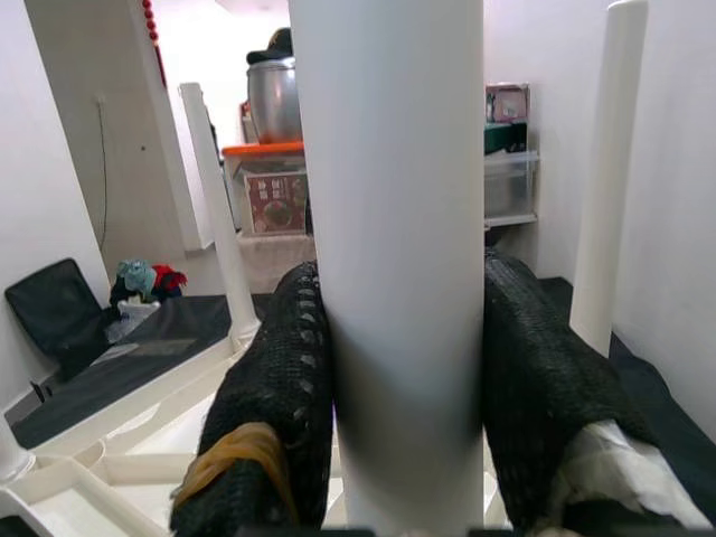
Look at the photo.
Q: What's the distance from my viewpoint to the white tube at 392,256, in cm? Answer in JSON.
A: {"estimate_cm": 6.9}
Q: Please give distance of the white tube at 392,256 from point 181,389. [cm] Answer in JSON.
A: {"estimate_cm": 58.3}
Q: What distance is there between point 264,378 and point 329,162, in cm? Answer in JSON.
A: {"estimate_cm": 3.4}
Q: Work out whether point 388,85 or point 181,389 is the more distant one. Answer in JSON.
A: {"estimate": "point 181,389"}
